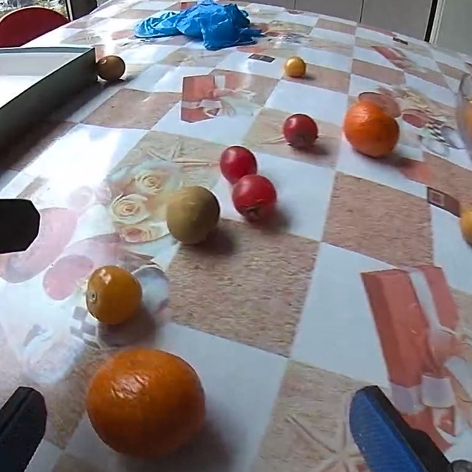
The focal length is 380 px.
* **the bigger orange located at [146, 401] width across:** 3.5 cm
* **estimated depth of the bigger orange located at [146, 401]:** 10.0 cm
